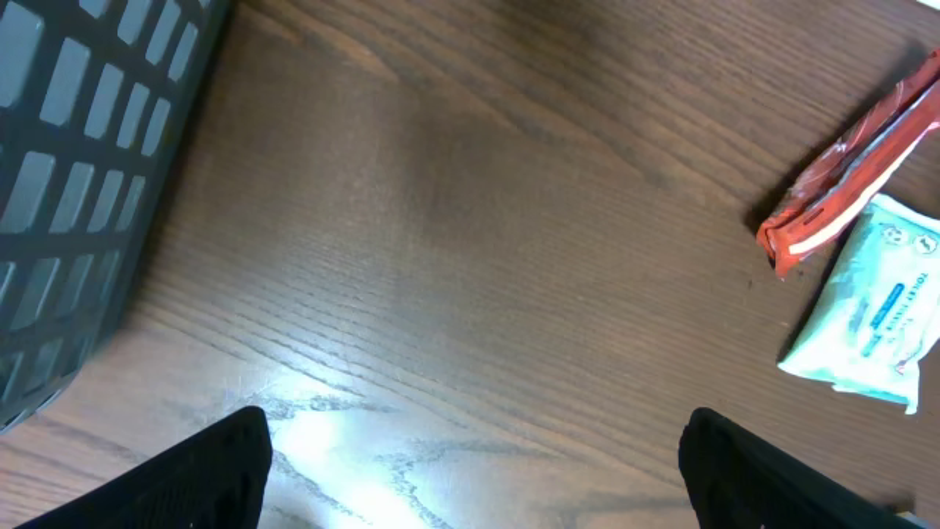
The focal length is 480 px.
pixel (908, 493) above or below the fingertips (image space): below
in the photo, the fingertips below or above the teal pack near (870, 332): below
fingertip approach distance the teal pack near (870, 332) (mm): 170
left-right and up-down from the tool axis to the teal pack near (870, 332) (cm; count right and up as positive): [+24.2, -9.1]
